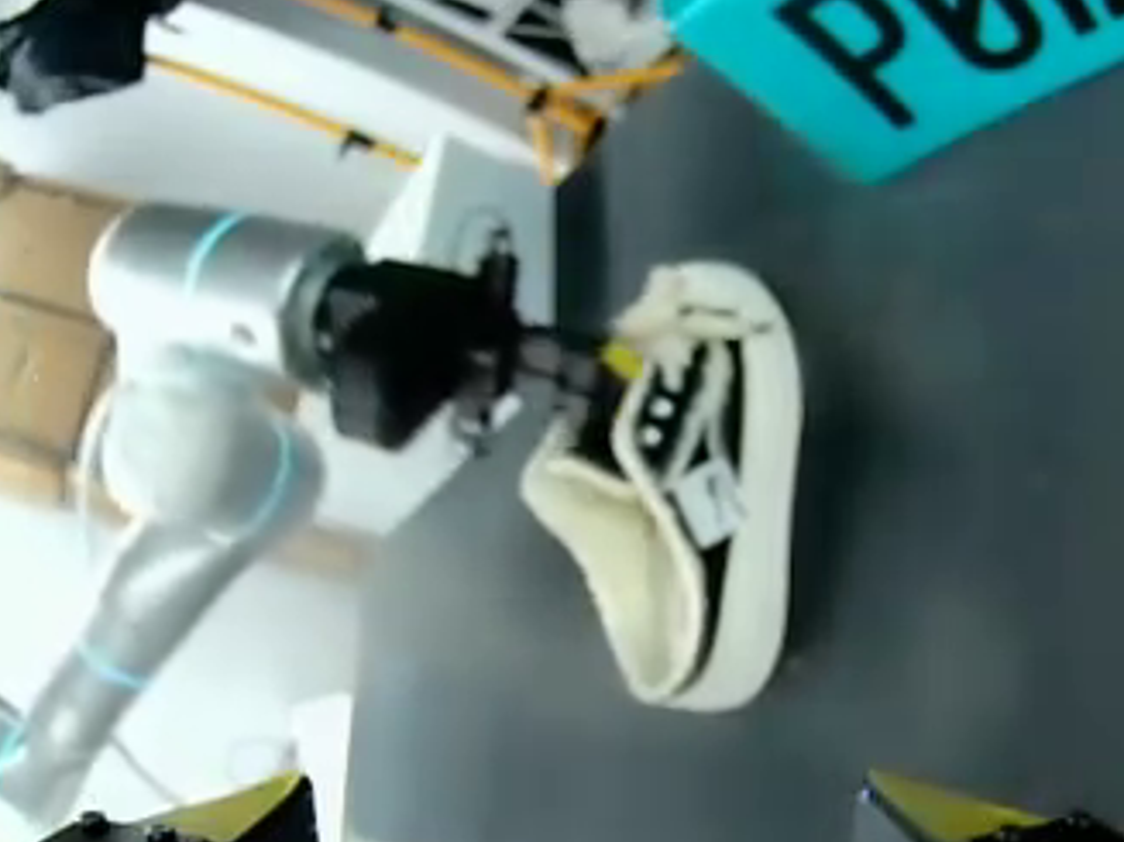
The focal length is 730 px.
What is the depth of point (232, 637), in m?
1.51
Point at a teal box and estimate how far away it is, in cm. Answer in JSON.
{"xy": [874, 25], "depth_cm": 25.8}
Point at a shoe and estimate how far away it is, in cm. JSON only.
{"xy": [668, 493], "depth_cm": 33.2}
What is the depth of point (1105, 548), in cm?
22.4
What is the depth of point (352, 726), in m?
0.83
